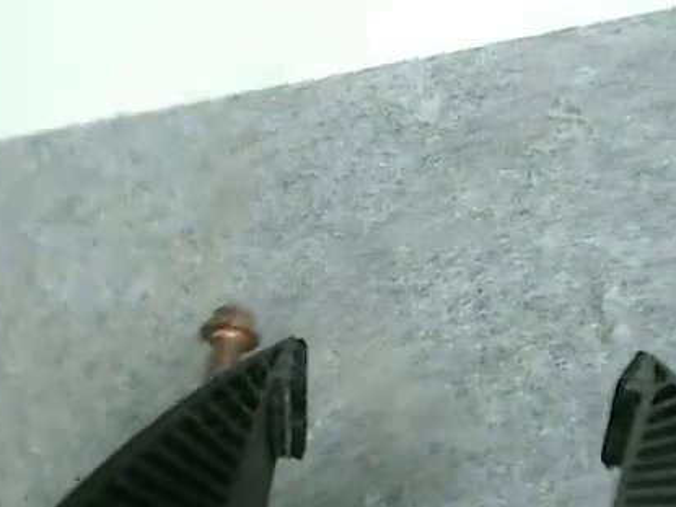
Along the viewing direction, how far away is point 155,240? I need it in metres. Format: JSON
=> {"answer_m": 0.308}
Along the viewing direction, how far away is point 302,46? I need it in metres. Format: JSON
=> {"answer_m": 0.339}
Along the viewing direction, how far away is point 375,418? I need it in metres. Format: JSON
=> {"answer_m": 0.228}
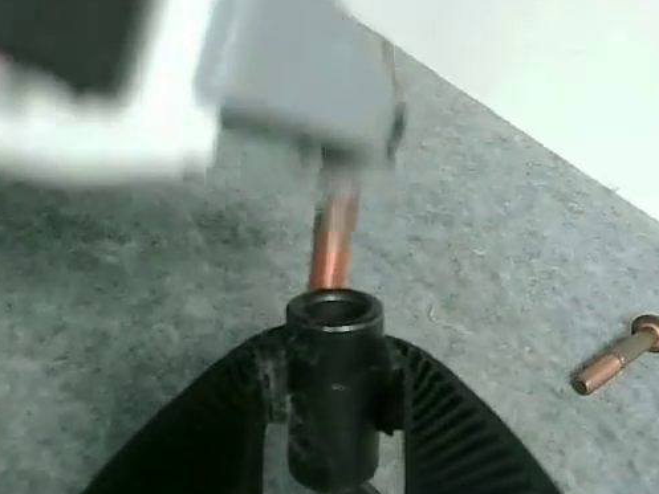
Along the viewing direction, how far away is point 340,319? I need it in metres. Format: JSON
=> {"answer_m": 0.122}
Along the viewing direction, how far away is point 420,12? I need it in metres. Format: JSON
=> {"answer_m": 0.516}
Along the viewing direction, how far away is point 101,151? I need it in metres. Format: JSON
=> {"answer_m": 0.072}
